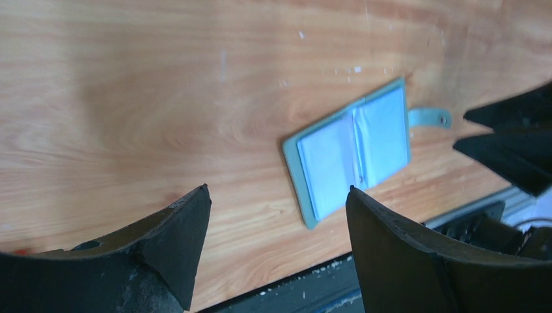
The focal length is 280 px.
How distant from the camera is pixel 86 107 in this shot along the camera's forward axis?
166 mm

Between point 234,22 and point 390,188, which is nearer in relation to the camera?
point 234,22

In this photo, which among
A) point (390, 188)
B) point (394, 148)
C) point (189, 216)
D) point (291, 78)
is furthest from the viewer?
point (390, 188)

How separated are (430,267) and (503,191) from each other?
2.012 ft

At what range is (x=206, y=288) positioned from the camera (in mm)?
251

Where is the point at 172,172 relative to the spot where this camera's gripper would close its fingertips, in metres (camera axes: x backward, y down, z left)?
(-0.055, -0.008, 0.077)

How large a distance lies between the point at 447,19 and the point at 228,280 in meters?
0.357

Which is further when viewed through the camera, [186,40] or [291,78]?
[291,78]

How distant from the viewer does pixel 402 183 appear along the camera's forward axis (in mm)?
358

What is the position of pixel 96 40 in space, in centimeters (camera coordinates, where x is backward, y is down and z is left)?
(-15.9, -6.8, 10.6)

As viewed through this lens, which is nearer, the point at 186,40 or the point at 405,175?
the point at 186,40

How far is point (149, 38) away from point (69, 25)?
4.0 centimetres

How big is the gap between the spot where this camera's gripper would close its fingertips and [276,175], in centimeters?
10.3

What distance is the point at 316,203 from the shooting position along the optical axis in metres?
0.276

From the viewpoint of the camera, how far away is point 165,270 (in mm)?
90

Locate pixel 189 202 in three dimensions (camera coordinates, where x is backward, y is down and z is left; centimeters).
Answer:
(-11.5, 1.8, 3.8)

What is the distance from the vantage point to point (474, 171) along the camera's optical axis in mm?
452

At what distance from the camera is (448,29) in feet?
1.030

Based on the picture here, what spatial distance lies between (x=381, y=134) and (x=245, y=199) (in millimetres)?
159

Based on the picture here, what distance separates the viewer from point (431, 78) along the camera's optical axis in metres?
0.324

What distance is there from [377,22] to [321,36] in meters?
0.066

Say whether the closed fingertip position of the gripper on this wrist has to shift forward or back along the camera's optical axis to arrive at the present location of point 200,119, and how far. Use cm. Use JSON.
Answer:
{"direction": "forward", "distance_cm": 5.3}

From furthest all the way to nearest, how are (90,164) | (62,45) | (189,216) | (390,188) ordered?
(390,188), (90,164), (62,45), (189,216)

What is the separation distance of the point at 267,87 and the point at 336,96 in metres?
0.072

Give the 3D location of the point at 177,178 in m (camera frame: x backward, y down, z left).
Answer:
(-0.207, 0.014, 0.076)

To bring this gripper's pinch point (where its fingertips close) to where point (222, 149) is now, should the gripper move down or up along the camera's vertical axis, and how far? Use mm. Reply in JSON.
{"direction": "up", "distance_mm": 25}

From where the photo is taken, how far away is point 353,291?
14.62 inches
